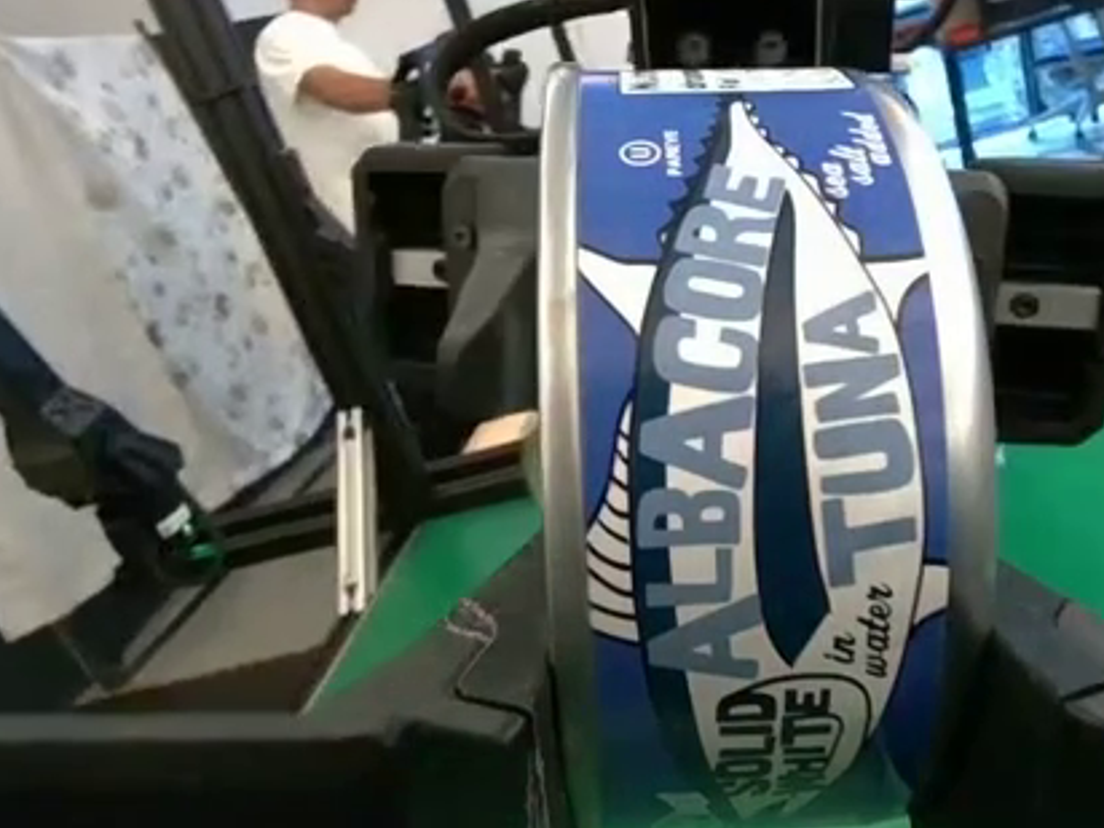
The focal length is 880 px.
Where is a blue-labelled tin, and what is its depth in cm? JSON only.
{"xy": [765, 446], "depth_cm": 6.3}
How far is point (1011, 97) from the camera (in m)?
3.658
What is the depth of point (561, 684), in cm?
6.9
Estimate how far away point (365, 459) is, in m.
0.647
